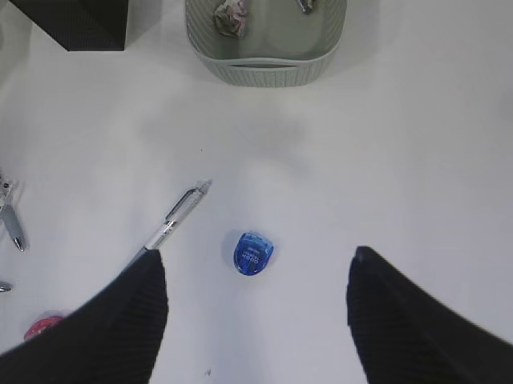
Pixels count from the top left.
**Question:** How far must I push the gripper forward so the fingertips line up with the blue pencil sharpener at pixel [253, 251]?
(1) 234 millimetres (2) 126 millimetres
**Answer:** 1

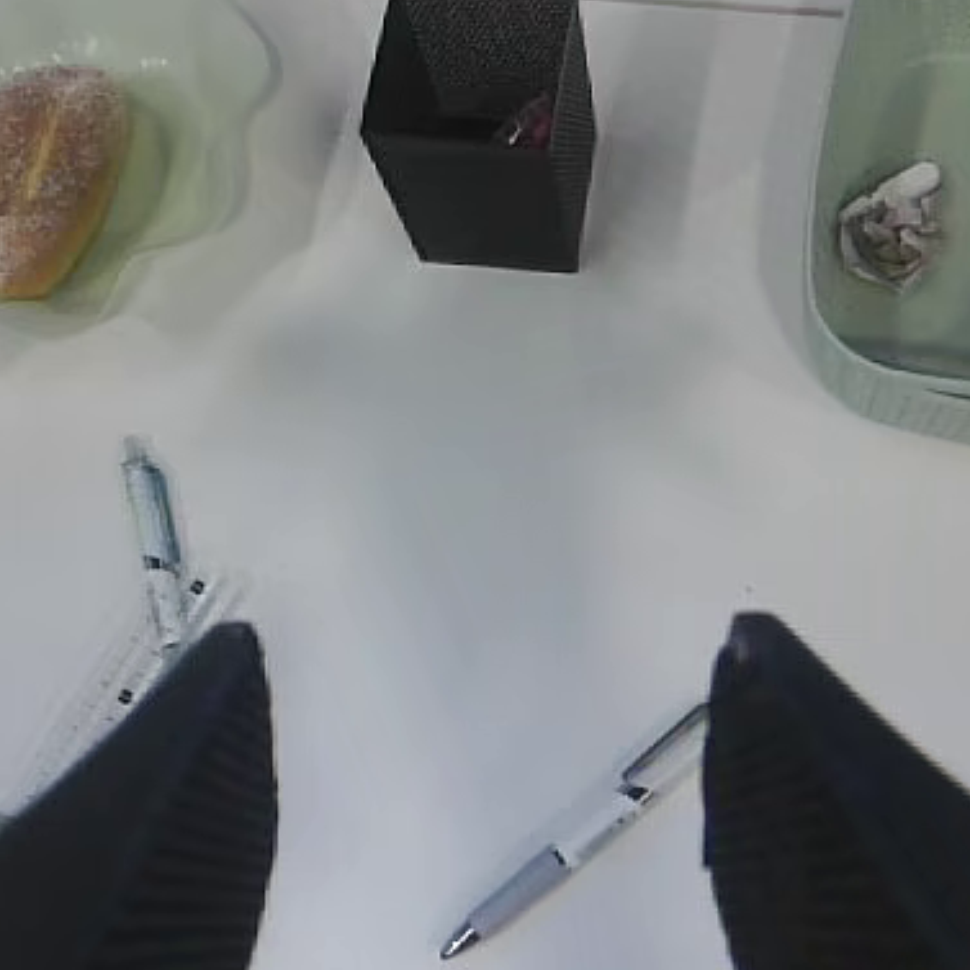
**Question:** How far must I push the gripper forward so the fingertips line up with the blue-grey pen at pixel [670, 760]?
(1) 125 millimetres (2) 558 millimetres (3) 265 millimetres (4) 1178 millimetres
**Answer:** 3

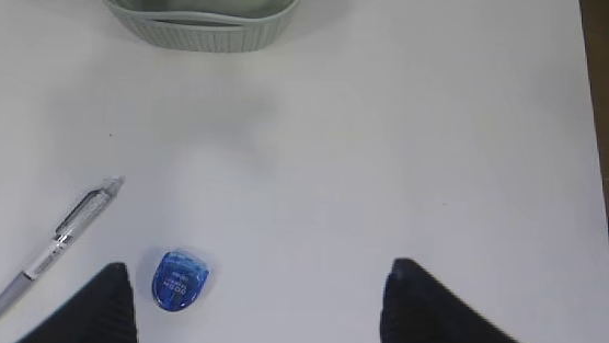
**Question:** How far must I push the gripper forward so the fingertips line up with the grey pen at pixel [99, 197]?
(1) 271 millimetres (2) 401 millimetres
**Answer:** 1

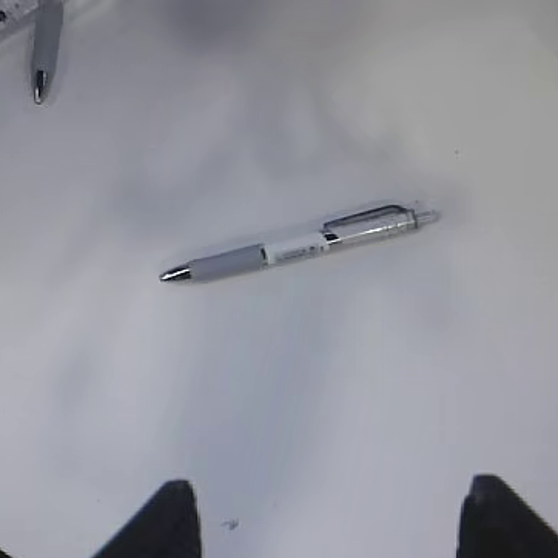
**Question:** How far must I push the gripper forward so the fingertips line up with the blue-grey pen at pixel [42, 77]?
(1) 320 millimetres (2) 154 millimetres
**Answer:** 1

